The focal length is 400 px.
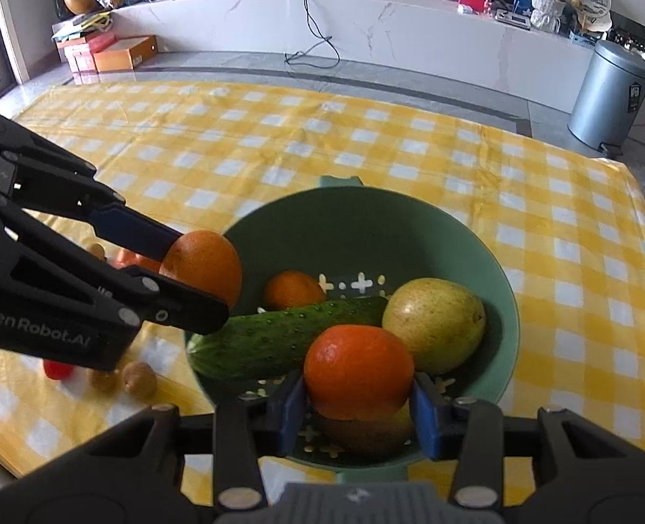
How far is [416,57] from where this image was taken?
1.519m

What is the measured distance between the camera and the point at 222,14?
162.9 cm

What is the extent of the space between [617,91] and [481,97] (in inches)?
21.97

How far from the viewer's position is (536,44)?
1271mm

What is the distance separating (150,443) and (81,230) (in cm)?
40.2

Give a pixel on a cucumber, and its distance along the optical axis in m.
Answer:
(280, 336), 0.214 m

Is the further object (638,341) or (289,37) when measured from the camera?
(289,37)

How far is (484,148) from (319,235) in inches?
11.39

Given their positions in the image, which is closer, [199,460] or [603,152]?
[199,460]

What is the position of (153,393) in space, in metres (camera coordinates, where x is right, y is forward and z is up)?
(-0.129, 0.272, -0.096)

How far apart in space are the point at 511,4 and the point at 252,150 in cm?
163.7

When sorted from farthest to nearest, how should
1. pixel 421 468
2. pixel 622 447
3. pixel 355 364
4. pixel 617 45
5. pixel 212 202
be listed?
pixel 617 45
pixel 212 202
pixel 421 468
pixel 355 364
pixel 622 447

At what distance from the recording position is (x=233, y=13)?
161.4cm

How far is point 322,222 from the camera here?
30.0 centimetres

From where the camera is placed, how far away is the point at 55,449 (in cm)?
23.9

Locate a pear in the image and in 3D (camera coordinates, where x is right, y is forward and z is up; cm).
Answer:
(436, 325), at (6.8, 23.2, -3.8)

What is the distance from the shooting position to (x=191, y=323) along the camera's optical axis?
0.156 metres

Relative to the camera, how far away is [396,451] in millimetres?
212

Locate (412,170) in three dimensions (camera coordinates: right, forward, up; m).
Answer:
(0.098, 0.433, 0.103)
